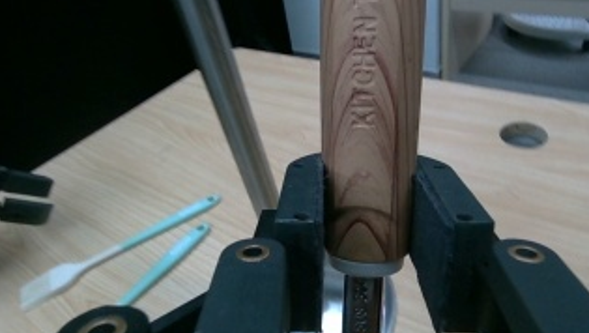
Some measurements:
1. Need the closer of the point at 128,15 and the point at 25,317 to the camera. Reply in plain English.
Out of the point at 128,15 and the point at 25,317, closest to the camera is the point at 25,317.
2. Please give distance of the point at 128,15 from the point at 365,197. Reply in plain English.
The point at 128,15 and the point at 365,197 sit about 162.8 cm from each other.
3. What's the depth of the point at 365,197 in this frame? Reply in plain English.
In camera coordinates, the point at 365,197 has a depth of 9.2 cm.
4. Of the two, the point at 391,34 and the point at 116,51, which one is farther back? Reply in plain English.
Of the point at 391,34 and the point at 116,51, the more distant from the viewpoint is the point at 116,51.
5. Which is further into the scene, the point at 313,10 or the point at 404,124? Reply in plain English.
Of the point at 313,10 and the point at 404,124, the one with the larger depth is the point at 313,10.
